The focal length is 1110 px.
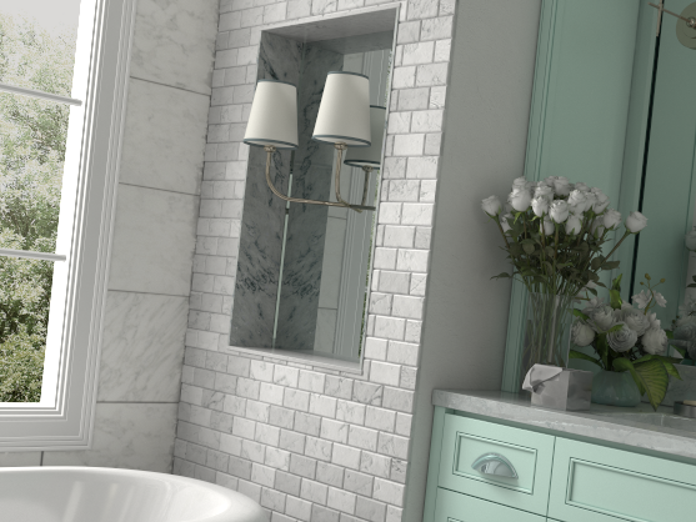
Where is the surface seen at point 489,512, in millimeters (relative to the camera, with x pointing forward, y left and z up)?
(2960, -382, -682)

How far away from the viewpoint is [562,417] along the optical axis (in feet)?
9.17

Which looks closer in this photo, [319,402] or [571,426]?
[571,426]

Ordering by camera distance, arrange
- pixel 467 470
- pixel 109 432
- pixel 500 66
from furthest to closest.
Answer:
1. pixel 109 432
2. pixel 500 66
3. pixel 467 470

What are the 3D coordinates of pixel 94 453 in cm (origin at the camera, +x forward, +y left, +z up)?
(383, 87, -66)

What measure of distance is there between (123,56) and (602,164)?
165cm

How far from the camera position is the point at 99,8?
148 inches

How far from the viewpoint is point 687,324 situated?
11.0ft

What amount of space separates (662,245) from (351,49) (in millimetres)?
1223

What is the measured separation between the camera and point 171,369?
13.2 feet

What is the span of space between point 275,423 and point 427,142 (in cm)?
107

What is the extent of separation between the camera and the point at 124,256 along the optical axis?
3868 millimetres

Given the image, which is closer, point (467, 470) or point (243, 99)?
point (467, 470)

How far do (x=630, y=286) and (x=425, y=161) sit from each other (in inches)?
33.8

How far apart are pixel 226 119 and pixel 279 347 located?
0.83 m

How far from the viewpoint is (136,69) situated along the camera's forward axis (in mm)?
3866

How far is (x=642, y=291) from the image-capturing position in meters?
3.21

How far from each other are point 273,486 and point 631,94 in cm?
173

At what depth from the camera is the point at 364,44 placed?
3.72 metres

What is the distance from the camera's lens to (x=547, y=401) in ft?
9.58

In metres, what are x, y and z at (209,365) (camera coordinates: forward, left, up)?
(3.91, 0.48, -0.37)

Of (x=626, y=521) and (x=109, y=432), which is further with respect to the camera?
(x=109, y=432)

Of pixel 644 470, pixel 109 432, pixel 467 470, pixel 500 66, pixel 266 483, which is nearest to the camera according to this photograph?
pixel 644 470
